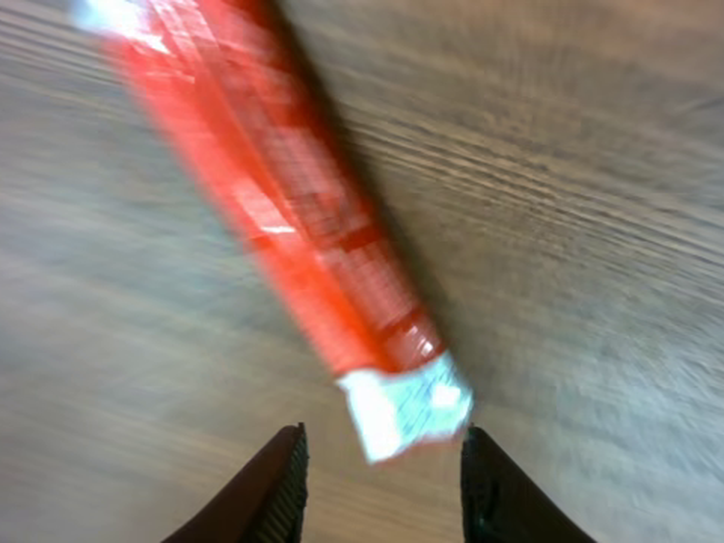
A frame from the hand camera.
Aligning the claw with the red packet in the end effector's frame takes 3.2 centimetres left and 7.1 centimetres up.
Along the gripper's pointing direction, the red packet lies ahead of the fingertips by 1.9 centimetres.
